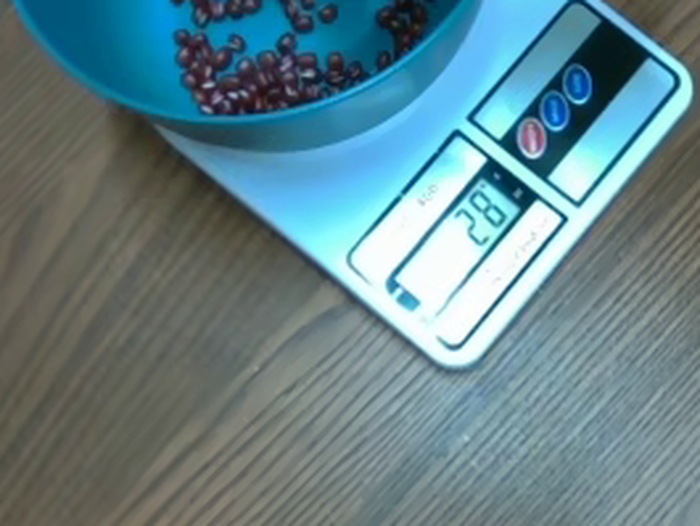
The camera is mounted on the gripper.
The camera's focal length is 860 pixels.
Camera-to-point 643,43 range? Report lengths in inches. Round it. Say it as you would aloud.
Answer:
Thirteen inches.
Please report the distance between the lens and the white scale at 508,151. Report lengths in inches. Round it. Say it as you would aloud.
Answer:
Thirteen inches.
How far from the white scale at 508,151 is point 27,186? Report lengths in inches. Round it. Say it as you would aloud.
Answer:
Eight inches.
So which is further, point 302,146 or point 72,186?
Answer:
Point 72,186.
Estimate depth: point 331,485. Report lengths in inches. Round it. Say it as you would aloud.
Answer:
Thirteen inches.
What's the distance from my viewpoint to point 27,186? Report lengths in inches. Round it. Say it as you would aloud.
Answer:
Fifteen inches.
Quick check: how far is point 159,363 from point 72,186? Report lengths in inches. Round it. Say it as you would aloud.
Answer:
Three inches.
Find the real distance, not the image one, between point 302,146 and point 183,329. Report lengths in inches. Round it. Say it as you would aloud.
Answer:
Four inches.
